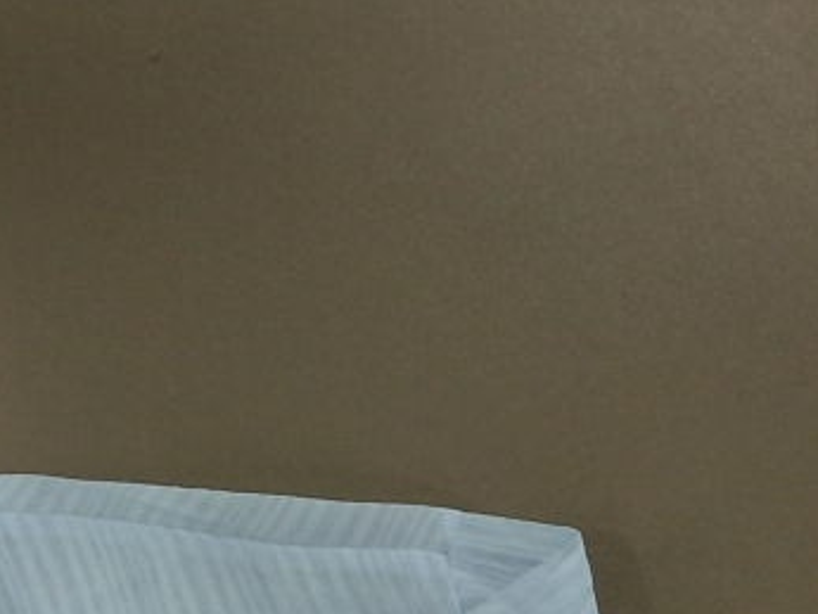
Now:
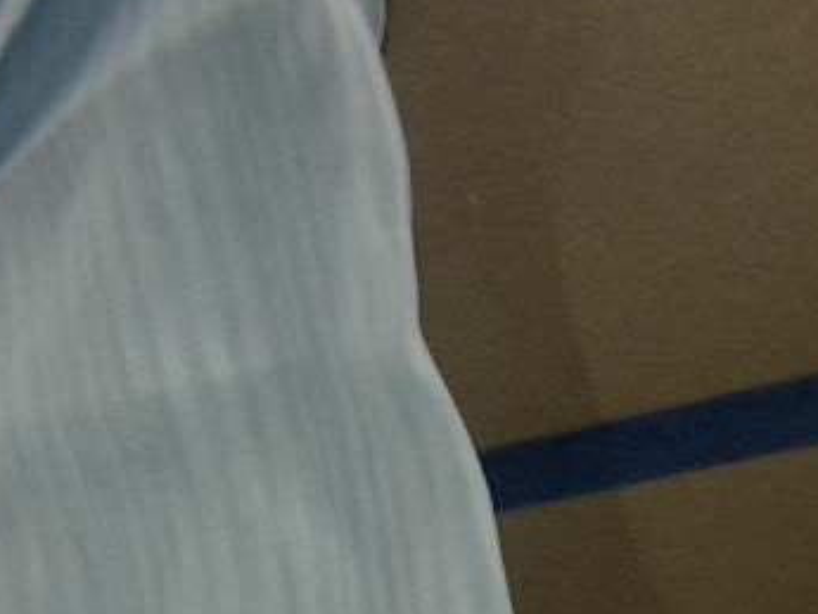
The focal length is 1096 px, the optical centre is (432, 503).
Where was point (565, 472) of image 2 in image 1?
out of view
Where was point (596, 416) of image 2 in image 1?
out of view
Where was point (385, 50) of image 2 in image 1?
out of view
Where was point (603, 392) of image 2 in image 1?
out of view
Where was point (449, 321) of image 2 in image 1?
out of view
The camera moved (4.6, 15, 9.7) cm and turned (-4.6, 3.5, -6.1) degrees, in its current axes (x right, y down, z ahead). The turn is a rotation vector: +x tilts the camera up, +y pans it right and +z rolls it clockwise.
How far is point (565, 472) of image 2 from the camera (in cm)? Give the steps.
Match in image 1: out of view, so can't triangulate
Depth ≈ 16.2 cm
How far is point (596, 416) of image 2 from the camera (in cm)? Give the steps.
Match in image 1: out of view, so can't triangulate
Depth ≈ 16.2 cm
